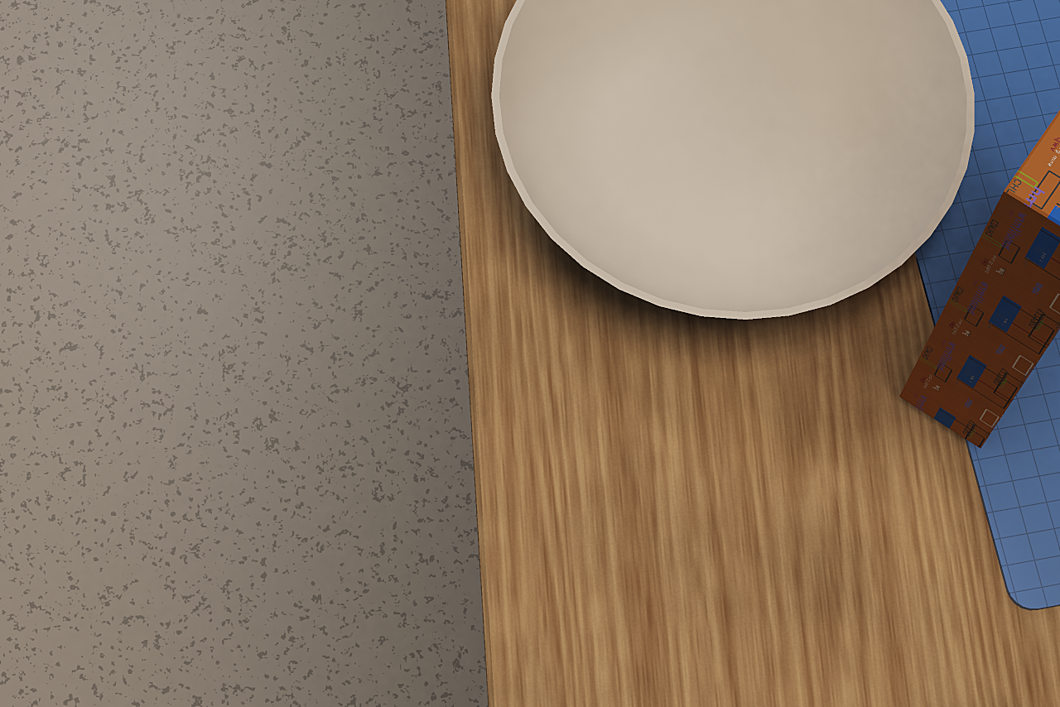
1. If I'm looking through this camera, how far away is the bowl at [734, 141]?
90.7 cm.
2. The spot at pixel [218, 552] is how far from the camera?
152.2 cm.
3. Tell me which of the spot at pixel [362, 344] and the spot at pixel [504, 113] sits nearer to the lens.
The spot at pixel [504, 113].
4. Tell me the distance from the camera to the spot at pixel [290, 534].
152.7 cm.
5. Estimate the distance from the camera to the spot at pixel [941, 342].
81.1 cm.
6. How far would I have to move to get from the spot at pixel [504, 113] to the bowl at [734, 141] in a straight line?
9.8 cm.
